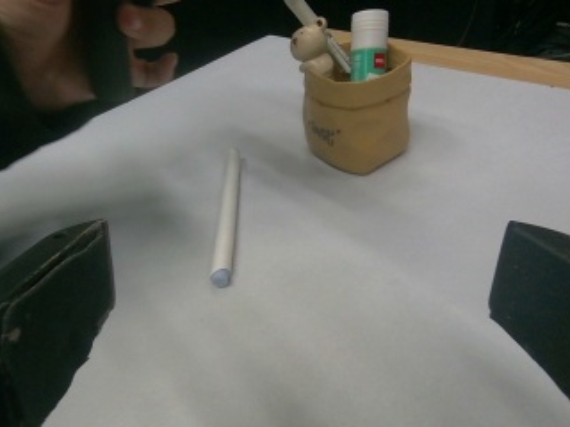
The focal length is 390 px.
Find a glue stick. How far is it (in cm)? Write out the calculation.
Location: (367, 20)
Endpoints: (351, 45), (385, 45)
Span in pixels = 385 - 351 = 34 px
True span: about 2.3 cm
Depth = focal length * true span / span in pixels = 390 * 2.3 / 34 = 26.4 cm
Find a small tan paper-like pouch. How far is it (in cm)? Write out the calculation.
Location: (355, 111)
Endpoints: (303, 108), (407, 108)
Span in pixels = 407 - 303 = 104 px
True span: about 7.5 cm
Depth = focal length * true span / span in pixels = 390 * 7.5 / 104 = 28.1 cm
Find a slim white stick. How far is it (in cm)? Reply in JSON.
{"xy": [228, 209], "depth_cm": 28.5}
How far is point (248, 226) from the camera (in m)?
0.280
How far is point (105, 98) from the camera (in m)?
0.244
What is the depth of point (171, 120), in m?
0.442
